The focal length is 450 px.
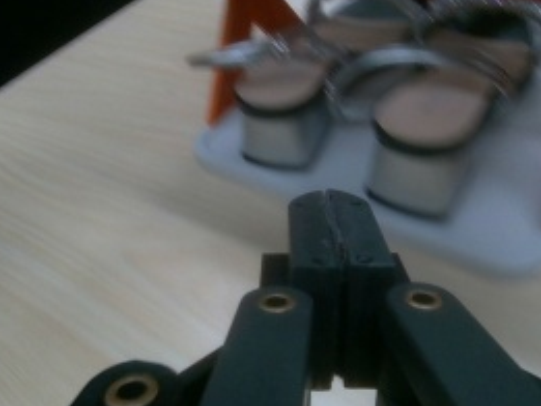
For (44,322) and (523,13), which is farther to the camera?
(523,13)

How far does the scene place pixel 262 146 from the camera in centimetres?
28.7

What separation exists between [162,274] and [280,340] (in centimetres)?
21.5

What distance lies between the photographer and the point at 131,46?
47.8 cm

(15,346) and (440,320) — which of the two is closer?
(440,320)

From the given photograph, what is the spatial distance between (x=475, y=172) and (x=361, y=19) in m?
0.183

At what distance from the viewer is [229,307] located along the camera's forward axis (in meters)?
0.242

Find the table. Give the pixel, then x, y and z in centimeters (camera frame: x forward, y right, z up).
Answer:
(52, 220), at (31.6, -15.0, -1.2)

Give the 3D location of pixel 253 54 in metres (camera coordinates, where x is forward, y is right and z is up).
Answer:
(0.248, -0.009, 0.082)

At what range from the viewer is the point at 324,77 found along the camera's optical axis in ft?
0.893

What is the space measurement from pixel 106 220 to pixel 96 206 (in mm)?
19

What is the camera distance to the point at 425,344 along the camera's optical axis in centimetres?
6.0

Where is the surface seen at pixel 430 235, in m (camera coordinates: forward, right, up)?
(0.236, 0.084, -0.017)

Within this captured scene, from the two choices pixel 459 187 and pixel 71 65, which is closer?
pixel 459 187

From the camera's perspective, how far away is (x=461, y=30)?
0.339 meters

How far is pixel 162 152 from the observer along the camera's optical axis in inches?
13.57

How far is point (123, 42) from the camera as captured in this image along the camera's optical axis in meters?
0.489

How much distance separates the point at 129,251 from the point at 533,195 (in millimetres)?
237
